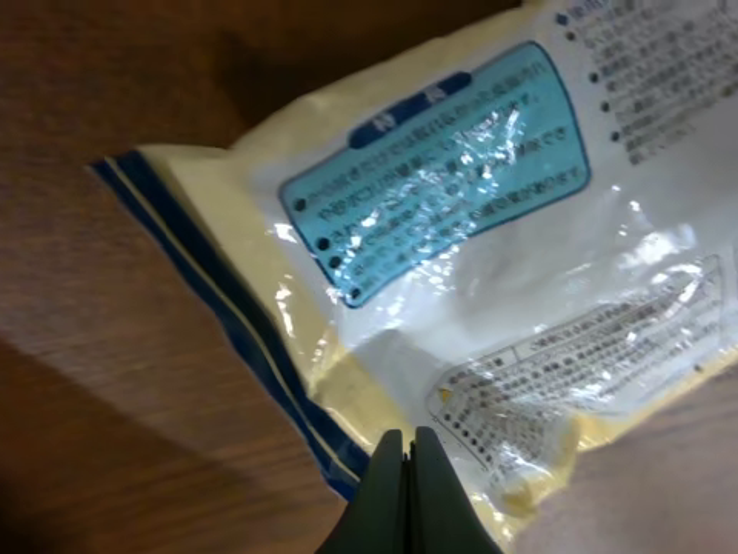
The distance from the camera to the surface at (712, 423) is 18.5 centimeters.
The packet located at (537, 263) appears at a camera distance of 10.9 centimeters.
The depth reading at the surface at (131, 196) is 10.3 centimeters.
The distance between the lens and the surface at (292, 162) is 9.8 centimeters.
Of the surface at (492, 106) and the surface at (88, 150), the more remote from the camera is the surface at (88, 150).
